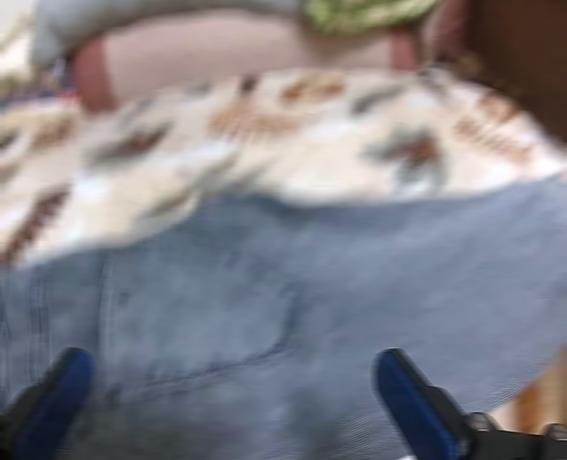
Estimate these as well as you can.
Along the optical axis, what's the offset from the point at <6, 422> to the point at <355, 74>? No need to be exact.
625 mm
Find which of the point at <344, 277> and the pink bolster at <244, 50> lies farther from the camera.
the pink bolster at <244, 50>
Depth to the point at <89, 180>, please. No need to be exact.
368 mm
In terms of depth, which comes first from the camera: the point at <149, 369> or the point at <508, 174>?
the point at <149, 369>
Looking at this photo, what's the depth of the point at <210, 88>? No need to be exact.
617 mm
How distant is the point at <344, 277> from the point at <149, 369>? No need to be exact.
144 mm
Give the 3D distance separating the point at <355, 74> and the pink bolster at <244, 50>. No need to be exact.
244 mm
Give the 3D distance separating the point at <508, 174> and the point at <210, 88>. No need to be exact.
549 mm
